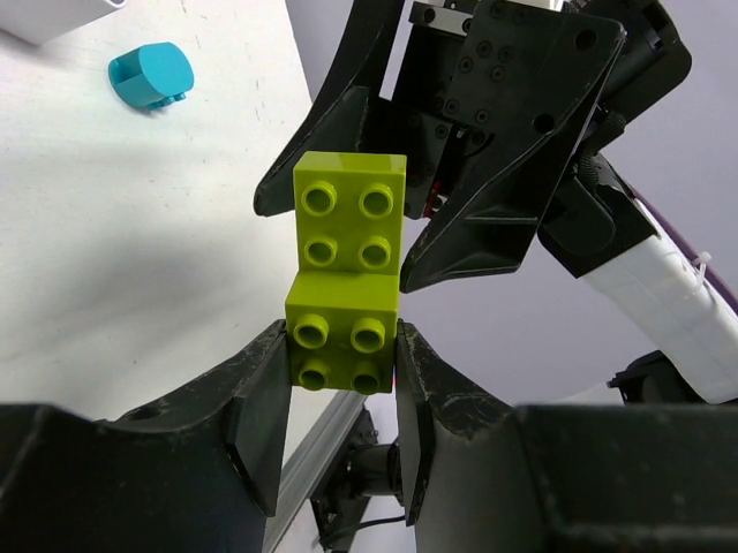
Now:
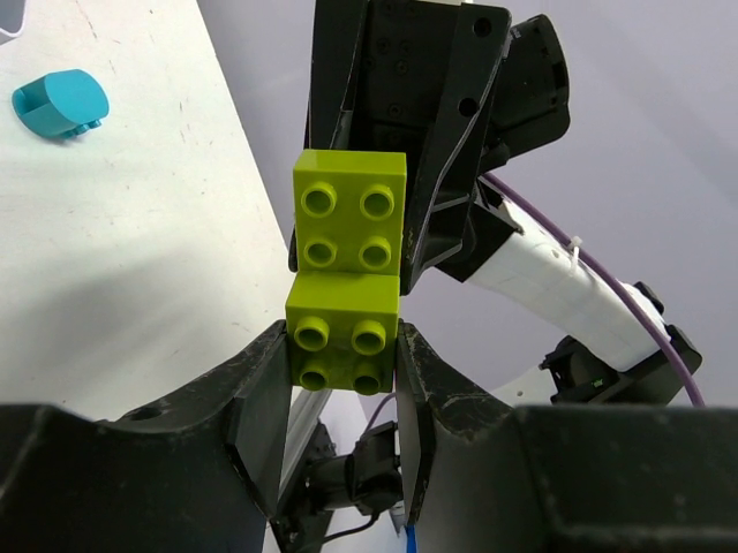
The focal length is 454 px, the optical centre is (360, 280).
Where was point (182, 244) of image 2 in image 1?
[249, 220]
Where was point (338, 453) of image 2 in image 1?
[380, 441]
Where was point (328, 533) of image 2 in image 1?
[363, 520]
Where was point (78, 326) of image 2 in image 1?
[151, 292]
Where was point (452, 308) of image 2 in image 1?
[509, 307]
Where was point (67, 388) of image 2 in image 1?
[138, 350]
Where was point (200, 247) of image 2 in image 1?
[265, 224]
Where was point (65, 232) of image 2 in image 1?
[145, 200]
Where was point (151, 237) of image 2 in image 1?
[222, 211]
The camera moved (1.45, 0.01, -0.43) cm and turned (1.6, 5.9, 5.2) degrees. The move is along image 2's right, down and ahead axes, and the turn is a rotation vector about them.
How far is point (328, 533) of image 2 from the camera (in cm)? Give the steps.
Same point in image 1: (363, 520)
Lens distortion: small
With the camera's turn undone = (363, 520) rotated by (-1.6, -5.9, -5.2) degrees = (339, 538)
Parallax in x = 339 - 328 = 11 px
Pixels from centre = 339 - 360 = -21 px
Depth = (focal length × move right - pixels from centre × move ahead) / parallax = (454 × 1.45 - (-21) × (-0.43)) / 11 = (658.3 - 9.03) / 11 = 649.27 / 11 = 59.0 cm
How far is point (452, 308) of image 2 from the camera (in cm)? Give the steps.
Same point in image 1: (509, 307)
Lens distortion: small
With the camera's turn undone = (509, 307) rotated by (-1.6, -5.9, -5.2) degrees = (461, 308)
Parallax in x = 461 - 452 = 9 px, too small to triangulate
Depth by eye ≈ 78.3 cm
